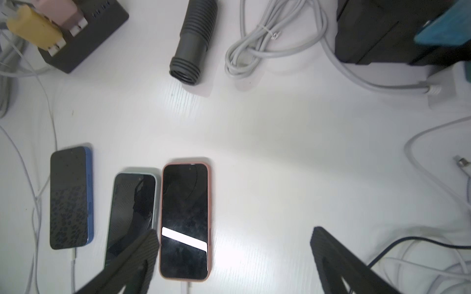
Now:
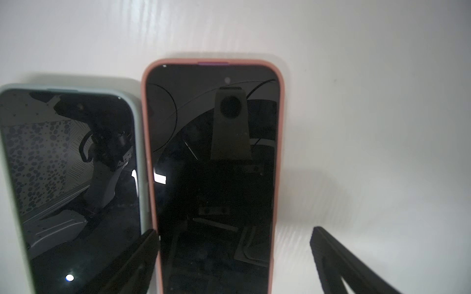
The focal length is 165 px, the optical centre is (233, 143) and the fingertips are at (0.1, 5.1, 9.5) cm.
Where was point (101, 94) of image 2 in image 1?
[146, 174]
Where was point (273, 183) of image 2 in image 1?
[206, 214]
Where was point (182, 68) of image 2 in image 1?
[175, 165]
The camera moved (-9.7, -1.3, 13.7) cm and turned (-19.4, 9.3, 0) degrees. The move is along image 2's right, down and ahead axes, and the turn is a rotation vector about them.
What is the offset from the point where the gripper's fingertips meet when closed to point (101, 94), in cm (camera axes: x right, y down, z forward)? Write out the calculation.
Match in image 1: (146, 174)
Lens distortion: small, but non-square pixels can throw off triangulation
Estimated depth: about 8.4 cm
Right of the camera: about -6.7 cm
Down from the camera: about -2.3 cm
Offset = (right, down, depth) - fingertips = (-6.7, -2.3, 8.4) - (0.1, 5.1, 9.5) = (-6.8, -7.4, -1.1) cm
Would the fingertips close on that exact spot? no
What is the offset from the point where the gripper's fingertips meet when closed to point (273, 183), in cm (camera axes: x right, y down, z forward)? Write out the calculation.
Match in image 1: (206, 214)
Lens distortion: small
With the camera's turn undone = (206, 214) rotated by (19.4, -9.3, 0) degrees = (181, 156)
Shift in x = 181 - 273 = -92 px
Pixels from centre = 181 - 233 = -52 px
Depth = (focal length * move right - pixels from centre * move ahead) / shift = (165 * (-9.7) - (-52) * 13.7) / (-92) = (-1600.5 - (-712.4)) / (-92) = -888.1 / (-92) = 9.7 cm
Right of the camera: about 2.4 cm
Down from the camera: about 2.2 cm
Offset = (right, down, depth) - fingertips = (2.4, 2.2, 9.7) - (0.1, 5.1, 9.5) = (2.3, -2.9, 0.2) cm
Would the fingertips close on that exact spot? no
